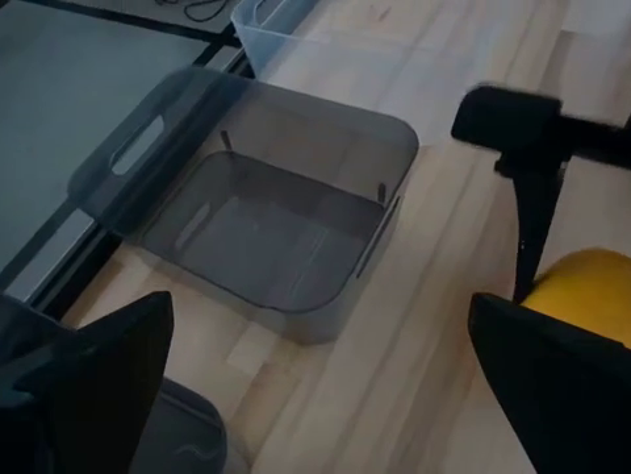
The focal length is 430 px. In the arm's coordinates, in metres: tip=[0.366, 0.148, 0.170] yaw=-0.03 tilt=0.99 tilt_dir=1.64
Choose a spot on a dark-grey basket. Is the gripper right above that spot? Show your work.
Dark-grey basket: pixel (259, 216)
Going straight down, the gripper lands at: (352, 445)
Error right in the picture ≈ -0.059 m
Error up in the picture ≈ 0.164 m
Picture right, in the arm's axes = (cos(yaw), sin(yaw)) = (cos(-0.03), sin(-0.03)) = (1.000, -0.030)
Picture up, in the arm's axes = (-sin(yaw), cos(yaw)) = (0.030, 1.000)
Move = error right * picture right + error up * picture up = -0.059 * (1.000, -0.030) + 0.164 * (0.030, 1.000) = (-0.054, 0.166) m
New position = tip + move = (0.366, 0.148) + (-0.054, 0.166) = (0.312, 0.314) m
Length of the move = sqrt((-0.054)^2 + 0.166^2) = 0.175 m
Lined up (within 0.02 m)? 0.175 >= 0.02, so no
